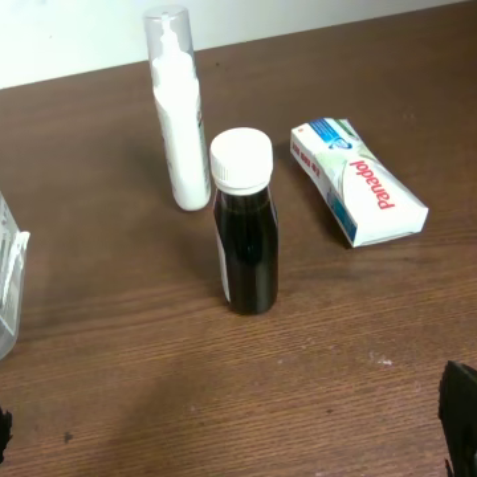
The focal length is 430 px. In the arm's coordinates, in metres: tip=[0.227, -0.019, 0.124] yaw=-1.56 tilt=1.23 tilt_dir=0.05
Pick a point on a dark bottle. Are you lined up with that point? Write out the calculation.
Dark bottle: at (245, 227)
Going straight down, the gripper lands: below the picture
Error right in the picture ≈ 0.015 m
Error up in the picture ≈ 0.119 m
Picture right, in the arm's axes = (cos(yaw), sin(yaw)) = (cos(-1.56), sin(-1.56)) = (0.011, -1.000)
Picture up, in the arm's axes = (-sin(yaw), cos(yaw)) = (1.000, 0.011)
Move = error right · picture right + error up · picture up = 0.015 · (0.011, -1.000) + 0.119 · (1.000, 0.011) = (0.119, -0.014) m
New position = tip + move = (0.227, -0.019) + (0.119, -0.014) = (0.346, -0.033) m
Length of the move = √(0.119² + (-0.014)²) = 0.120 m
Lined up (within 0.02 m)? 0.120 ≥ 0.02, so no
